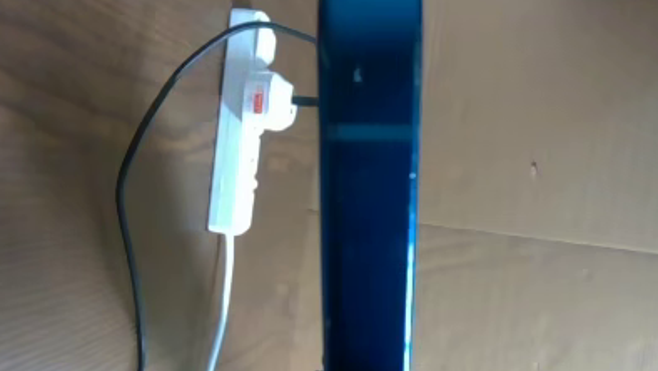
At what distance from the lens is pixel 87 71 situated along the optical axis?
318 mm

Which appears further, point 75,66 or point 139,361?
point 139,361

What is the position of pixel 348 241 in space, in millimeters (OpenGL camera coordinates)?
(2, -6, -60)

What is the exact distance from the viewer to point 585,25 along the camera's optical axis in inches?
33.91

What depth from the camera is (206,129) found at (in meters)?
0.488

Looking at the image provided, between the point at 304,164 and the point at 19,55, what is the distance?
24.85 inches

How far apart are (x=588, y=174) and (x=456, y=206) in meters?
0.220

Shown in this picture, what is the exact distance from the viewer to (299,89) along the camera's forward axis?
81.1 cm

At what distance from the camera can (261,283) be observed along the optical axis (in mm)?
726

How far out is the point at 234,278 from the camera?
24.12 inches

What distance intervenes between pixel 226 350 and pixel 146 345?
20.2 centimetres

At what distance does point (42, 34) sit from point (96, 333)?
186 mm

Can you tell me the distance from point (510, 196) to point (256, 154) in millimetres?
503

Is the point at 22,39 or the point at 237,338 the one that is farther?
the point at 237,338

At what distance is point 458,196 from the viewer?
0.901 meters

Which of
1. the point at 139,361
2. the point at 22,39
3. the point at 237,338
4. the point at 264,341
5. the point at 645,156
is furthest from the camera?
the point at 645,156

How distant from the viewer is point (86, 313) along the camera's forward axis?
34.2 centimetres

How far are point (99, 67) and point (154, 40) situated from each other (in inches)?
2.62

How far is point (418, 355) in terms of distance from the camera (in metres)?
0.912

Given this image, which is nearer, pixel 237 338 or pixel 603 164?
pixel 237 338

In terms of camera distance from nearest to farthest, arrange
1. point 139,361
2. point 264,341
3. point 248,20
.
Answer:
point 139,361 → point 248,20 → point 264,341

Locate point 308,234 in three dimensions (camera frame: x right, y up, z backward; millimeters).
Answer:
(-35, -89, -977)

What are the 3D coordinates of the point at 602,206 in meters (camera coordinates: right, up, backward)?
(0.445, -0.034, -0.848)
